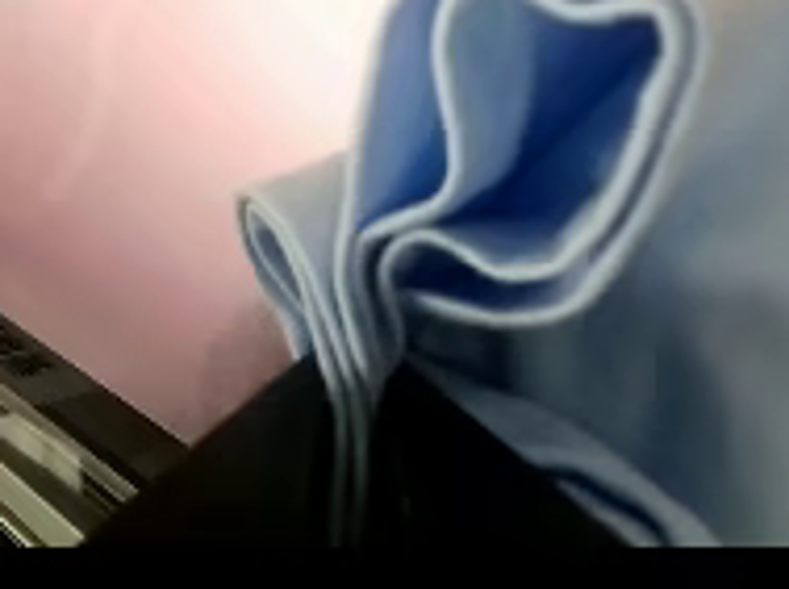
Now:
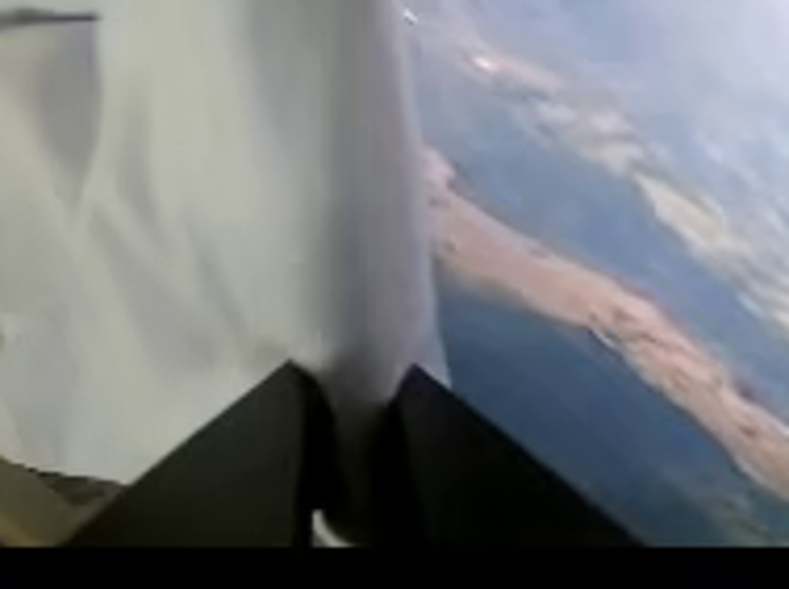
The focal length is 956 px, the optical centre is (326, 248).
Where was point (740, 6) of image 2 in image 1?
out of view
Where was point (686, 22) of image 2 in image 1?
out of view
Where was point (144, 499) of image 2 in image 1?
on the gripper
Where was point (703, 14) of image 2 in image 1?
out of view
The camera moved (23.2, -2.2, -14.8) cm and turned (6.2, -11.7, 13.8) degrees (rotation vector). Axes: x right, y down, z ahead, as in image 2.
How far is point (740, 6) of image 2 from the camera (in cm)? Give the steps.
Match in image 1: out of view, so can't triangulate
Depth ≈ 16.4 cm
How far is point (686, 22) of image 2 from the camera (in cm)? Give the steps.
Match in image 1: out of view, so can't triangulate
Depth ≈ 17.2 cm
